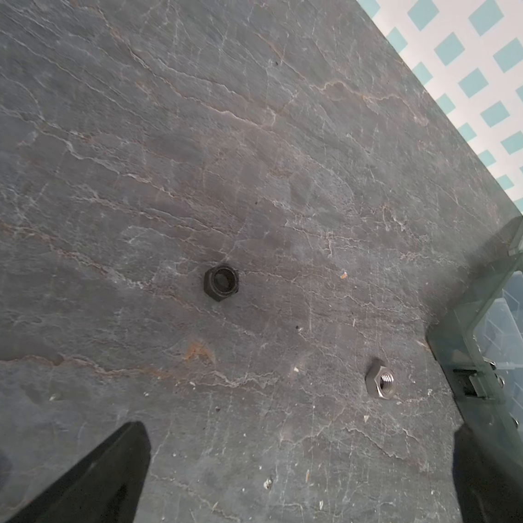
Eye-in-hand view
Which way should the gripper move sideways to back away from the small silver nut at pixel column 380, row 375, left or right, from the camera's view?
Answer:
left
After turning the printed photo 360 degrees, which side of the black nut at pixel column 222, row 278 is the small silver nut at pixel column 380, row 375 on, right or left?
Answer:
right
